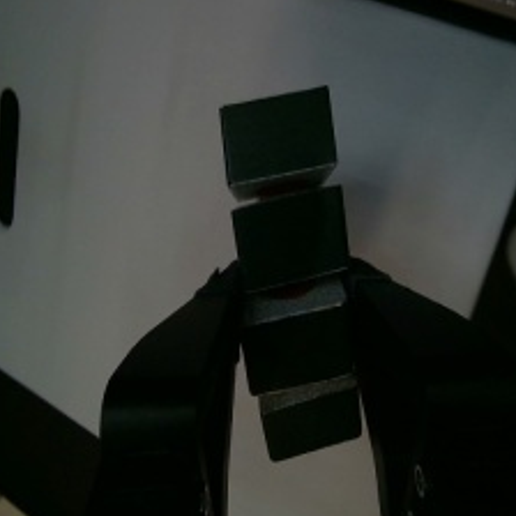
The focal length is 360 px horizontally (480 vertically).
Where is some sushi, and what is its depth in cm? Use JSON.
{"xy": [282, 157], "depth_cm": 11.0}
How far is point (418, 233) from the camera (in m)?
0.200
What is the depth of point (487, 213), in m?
0.188
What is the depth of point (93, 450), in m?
0.288
